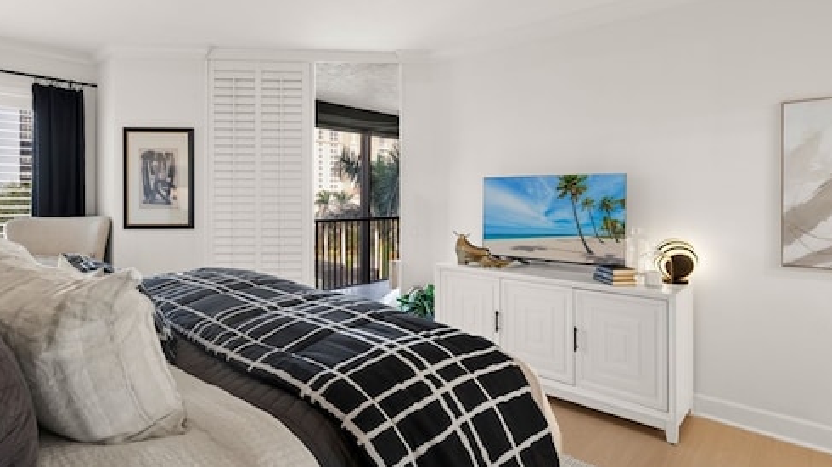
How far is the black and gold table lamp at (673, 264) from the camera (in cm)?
290.2
